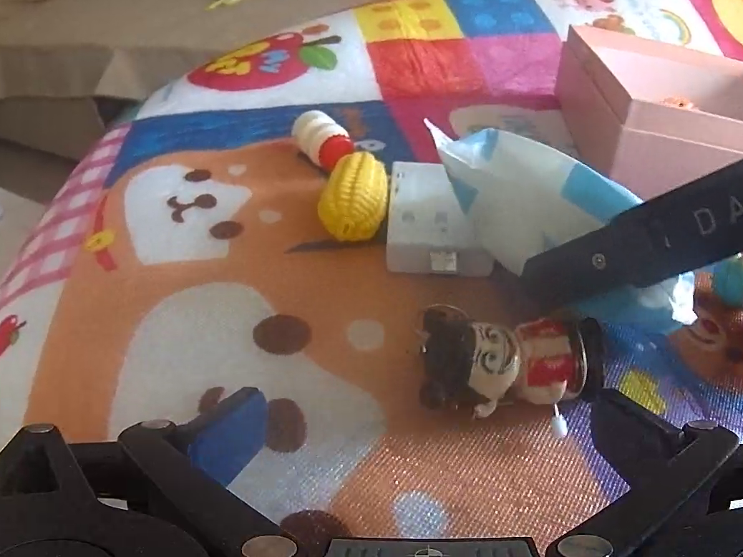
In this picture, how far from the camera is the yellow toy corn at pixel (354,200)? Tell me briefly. 24.0 cm or so.
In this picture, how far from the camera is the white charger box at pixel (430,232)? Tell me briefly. 23.9 cm or so.
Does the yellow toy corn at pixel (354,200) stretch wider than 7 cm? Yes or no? No.
